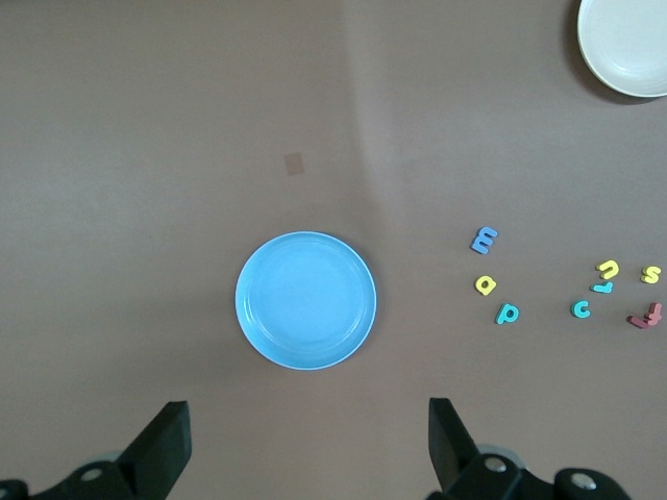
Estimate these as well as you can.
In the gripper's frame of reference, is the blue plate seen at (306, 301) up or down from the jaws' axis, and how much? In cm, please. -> down: 4.2 centimeters
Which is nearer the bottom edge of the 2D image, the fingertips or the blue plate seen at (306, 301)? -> the fingertips
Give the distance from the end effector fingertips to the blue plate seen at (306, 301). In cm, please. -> about 42.1 centimeters
